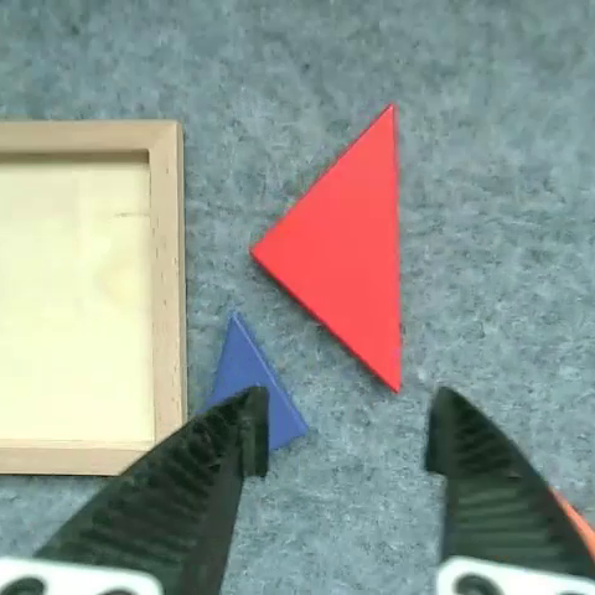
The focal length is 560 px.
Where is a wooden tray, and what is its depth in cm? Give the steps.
Location: (40, 247)
Endpoints: (39, 122), (39, 472)
Size in pixels = 472 - 122 = 350 px
True size ≈ 12.0 cm
Depth = focal length × true size / size in pixels = 560 × 12.0 / 350 = 19.2 cm
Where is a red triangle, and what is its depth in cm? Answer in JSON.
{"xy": [332, 248], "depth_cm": 18.7}
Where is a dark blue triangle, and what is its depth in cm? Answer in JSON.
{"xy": [244, 366], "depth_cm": 19.0}
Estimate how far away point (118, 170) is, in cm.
19.4
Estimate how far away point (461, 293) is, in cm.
19.4
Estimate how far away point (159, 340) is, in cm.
19.0
